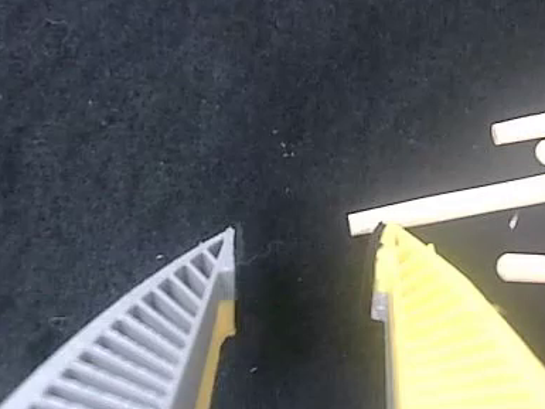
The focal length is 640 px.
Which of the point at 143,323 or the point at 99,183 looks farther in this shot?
the point at 99,183

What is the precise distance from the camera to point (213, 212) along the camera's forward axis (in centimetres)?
13.5

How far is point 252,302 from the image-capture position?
0.444 feet

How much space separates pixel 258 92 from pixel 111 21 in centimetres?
3.4

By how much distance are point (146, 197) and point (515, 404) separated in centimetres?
8.2

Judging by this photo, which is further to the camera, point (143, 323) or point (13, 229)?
point (13, 229)

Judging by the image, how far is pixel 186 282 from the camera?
11.6cm

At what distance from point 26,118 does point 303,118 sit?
0.186ft

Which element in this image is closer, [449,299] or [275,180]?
[449,299]

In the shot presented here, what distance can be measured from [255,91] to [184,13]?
0.022m

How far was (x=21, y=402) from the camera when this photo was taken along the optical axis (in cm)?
8.5

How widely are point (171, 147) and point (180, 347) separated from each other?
0.048 metres

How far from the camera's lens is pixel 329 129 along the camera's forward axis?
133 mm

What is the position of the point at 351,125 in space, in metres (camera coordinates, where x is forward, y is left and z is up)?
(0.133, -0.017, 0.017)

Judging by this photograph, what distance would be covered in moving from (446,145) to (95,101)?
0.241ft

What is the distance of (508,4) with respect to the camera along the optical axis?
0.131 metres

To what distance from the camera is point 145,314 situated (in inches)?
4.10

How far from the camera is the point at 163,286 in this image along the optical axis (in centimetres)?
11.2

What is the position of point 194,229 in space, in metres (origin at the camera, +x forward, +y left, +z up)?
(0.135, 0.016, -0.005)

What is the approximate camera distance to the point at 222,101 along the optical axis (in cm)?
13.4

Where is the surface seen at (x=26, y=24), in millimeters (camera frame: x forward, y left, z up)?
(134, 51, 37)
